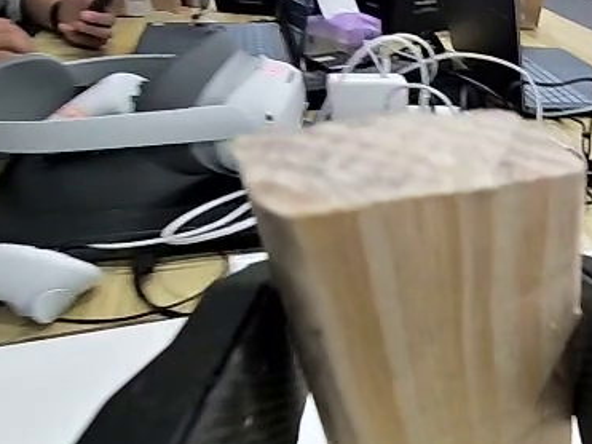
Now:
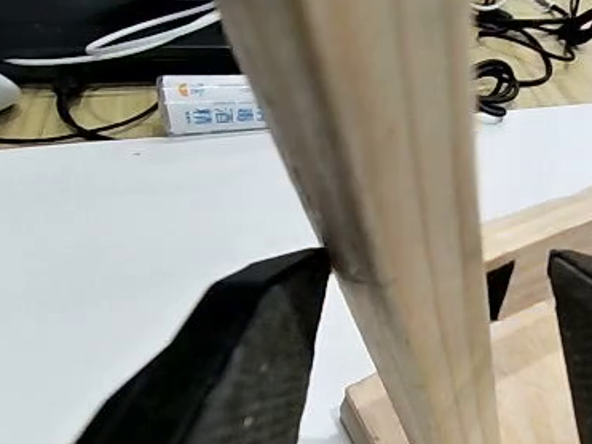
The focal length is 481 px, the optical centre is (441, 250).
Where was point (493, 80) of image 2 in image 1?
hidden
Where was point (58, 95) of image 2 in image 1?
[134, 272]
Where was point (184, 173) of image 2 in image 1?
hidden
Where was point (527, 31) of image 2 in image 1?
hidden
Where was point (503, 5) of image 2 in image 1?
hidden
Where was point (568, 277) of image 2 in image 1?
on the gripper
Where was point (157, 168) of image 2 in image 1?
hidden
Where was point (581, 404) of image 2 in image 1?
on the gripper
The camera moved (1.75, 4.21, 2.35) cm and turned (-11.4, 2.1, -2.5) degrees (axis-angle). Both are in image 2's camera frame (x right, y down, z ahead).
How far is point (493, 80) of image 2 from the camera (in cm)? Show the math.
In image 1: hidden, so can't triangulate
Estimated depth: about 43.3 cm
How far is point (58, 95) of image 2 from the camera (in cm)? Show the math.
In image 1: (134, 272)
Lens distortion: small
Corrected for the turn = (134, 272) rotated by (11.4, -2.1, 2.5) degrees = (105, 161)
Disparity in y = 161 - 95 = 66 px
Pixels from centre = 161 - 250 = -89 px
Depth = (focal length * move down - pixels from centre * move ahead) / disparity = (481 * 4.21 - (-89) * 2.35) / 66 = (2025.01 - (-209.15)) / 66 = 2234.16 / 66 = 33.9 cm
